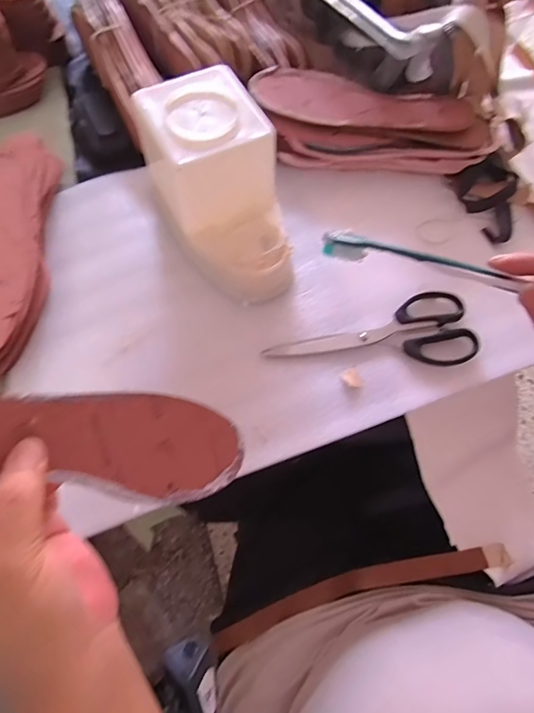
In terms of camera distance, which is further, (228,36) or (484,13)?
(228,36)

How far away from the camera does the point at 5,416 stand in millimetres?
226

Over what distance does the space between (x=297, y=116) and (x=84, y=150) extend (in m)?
0.251

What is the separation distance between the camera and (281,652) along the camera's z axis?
0.417 meters

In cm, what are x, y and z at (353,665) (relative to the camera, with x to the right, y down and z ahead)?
(7.1, 25.6, 35.9)

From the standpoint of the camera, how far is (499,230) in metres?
0.489

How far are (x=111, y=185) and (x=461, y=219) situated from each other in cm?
40.4

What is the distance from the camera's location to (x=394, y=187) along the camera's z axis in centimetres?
52.3

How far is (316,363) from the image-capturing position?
1.337 feet

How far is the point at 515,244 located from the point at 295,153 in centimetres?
26.6

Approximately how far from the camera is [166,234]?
46.4 centimetres

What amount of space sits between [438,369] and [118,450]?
0.292 metres

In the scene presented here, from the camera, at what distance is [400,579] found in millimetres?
423

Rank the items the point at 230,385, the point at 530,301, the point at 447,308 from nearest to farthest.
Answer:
the point at 530,301 → the point at 230,385 → the point at 447,308

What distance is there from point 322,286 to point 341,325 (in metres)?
0.050

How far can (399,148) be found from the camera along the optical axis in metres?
0.491

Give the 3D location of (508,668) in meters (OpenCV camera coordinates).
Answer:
(0.186, 0.240, 0.333)

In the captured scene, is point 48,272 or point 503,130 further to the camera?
point 503,130

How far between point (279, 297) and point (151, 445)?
0.694 feet

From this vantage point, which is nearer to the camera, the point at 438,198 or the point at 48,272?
the point at 48,272

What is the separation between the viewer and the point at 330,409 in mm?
389

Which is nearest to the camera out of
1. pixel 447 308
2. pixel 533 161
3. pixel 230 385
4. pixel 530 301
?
pixel 530 301

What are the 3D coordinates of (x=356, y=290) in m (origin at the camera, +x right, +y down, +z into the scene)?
(0.091, -0.067, 0.440)
